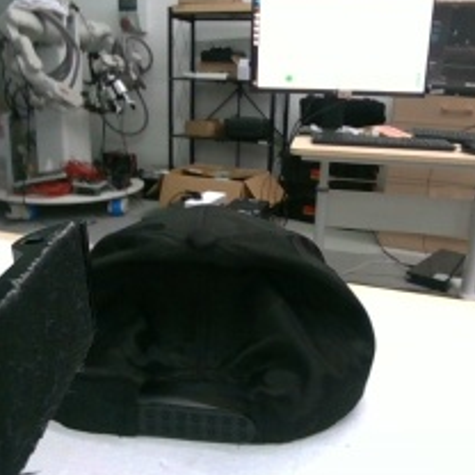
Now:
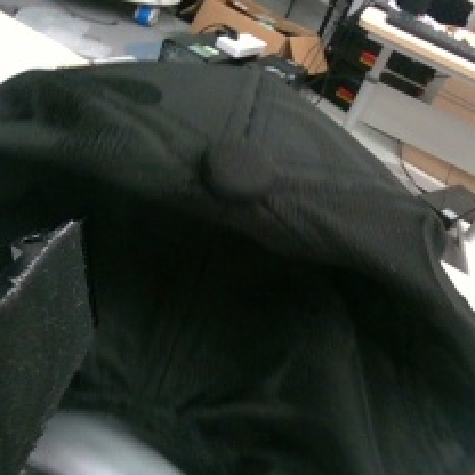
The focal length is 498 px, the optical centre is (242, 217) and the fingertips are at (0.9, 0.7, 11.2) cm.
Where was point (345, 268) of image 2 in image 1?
[264, 266]
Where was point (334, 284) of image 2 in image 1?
[264, 277]
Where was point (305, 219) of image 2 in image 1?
[235, 247]
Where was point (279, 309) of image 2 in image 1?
[246, 298]
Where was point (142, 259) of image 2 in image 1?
[178, 297]
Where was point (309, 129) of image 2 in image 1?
[230, 218]
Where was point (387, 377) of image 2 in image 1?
[310, 317]
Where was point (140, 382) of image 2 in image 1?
[195, 362]
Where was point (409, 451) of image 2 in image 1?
[333, 347]
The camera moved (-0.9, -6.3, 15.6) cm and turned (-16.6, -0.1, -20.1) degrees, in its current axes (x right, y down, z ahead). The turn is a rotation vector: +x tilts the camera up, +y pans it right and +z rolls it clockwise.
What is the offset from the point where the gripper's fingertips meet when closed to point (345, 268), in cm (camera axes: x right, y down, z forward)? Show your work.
Same point in image 1: (264, 266)
Lens distortion: small
Without the rotation = (264, 266) rotated by (16.6, 0.1, 20.1) degrees = (272, 128)
Shift in y = 128 - 268 = -140 px
Pixels from centre = 128 - 217 = -89 px
Depth = (focal length * move down - pixels from centre * move ahead) / shift = (498 * (-6.3) - (-89) * 15.6) / (-140) = (-3137.4 - (-1388.4)) / (-140) = -1749 / (-140) = 12.5 cm
Right of the camera = (x - centre x) * depth / focal length = (345 - 242) * 12.5 / 498 = 2.6 cm
Down from the camera = (y - centre y) * depth / focal length = (268 - 217) * 12.5 / 498 = 1.3 cm
Offset = (right, down, depth) - fingertips = (2.6, 1.3, 12.5) - (0.9, 0.7, 11.2) = (1.7, 0.6, 1.3) cm
Between the fingers? maybe
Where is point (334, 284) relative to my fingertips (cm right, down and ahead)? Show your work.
Same point in image 1: (264, 277)
Lens distortion: small
Without the rotation = (264, 277) rotated by (16.6, 0.1, 20.1) degrees = (268, 139)
Shift in y = 139 - 284 = -145 px
Pixels from centre = 139 - 217 = -78 px
Depth = (focal length * move down - pixels from centre * move ahead) / shift = (498 * (-6.3) - (-78) * 15.6) / (-145) = (-3137.4 - (-1216.8)) / (-145) = -1920.6 / (-145) = 13.2 cm
Right of the camera = (x - centre x) * depth / focal length = (334 - 242) * 13.2 / 498 = 2.4 cm
Down from the camera = (y - centre y) * depth / focal length = (284 - 217) * 13.2 / 498 = 1.8 cm
Offset = (right, down, depth) - fingertips = (2.4, 1.8, 13.2) - (0.9, 0.7, 11.2) = (1.5, 1.1, 2.0) cm
Between the fingers? no
